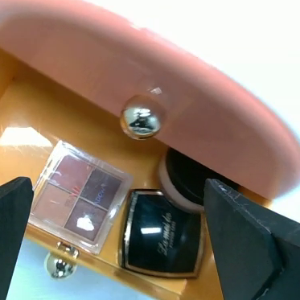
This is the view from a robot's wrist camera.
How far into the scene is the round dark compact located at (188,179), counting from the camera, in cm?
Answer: 23.2 cm or so.
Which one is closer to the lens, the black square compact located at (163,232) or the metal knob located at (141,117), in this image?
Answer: I'd say the metal knob.
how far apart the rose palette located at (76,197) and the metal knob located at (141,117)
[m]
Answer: It's about 0.119 m.
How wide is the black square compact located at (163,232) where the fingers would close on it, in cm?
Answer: I'd say 6.5 cm.
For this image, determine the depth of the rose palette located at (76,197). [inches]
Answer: 9.9 in from the camera.
